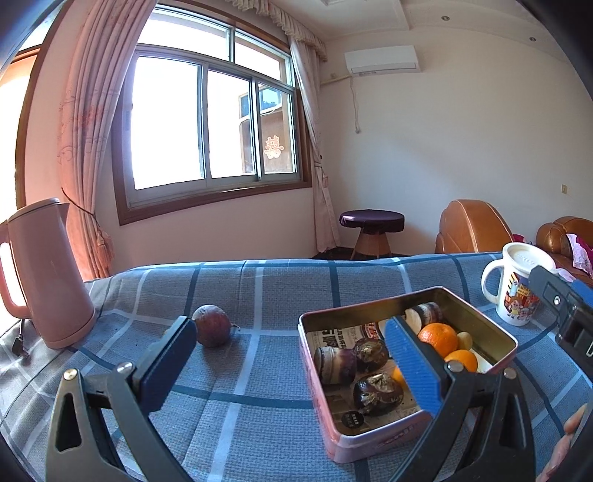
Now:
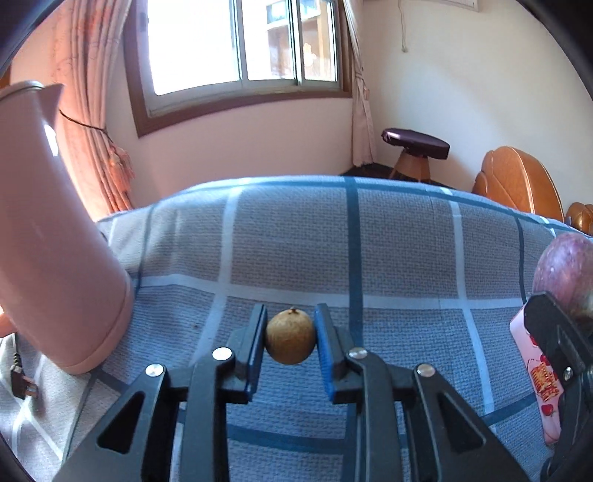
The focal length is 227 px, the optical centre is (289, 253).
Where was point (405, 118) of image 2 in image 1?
[365, 198]
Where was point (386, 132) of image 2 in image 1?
[343, 215]
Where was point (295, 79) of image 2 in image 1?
[255, 174]
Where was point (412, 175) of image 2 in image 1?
[370, 252]
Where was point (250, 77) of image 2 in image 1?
[214, 175]
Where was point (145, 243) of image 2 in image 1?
[106, 295]
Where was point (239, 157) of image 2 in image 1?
[204, 249]
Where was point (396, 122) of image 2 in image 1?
[356, 204]
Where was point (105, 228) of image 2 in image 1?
[88, 287]
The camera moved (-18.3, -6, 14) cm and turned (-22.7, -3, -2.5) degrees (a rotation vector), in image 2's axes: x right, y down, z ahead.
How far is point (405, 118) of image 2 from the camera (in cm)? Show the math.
Same point in image 1: (365, 198)
Lens distortion: too large to triangulate
Estimated depth: about 174.6 cm
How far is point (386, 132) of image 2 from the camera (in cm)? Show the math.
Same point in image 1: (343, 215)
Lens distortion: too large to triangulate
Estimated depth: about 151.1 cm
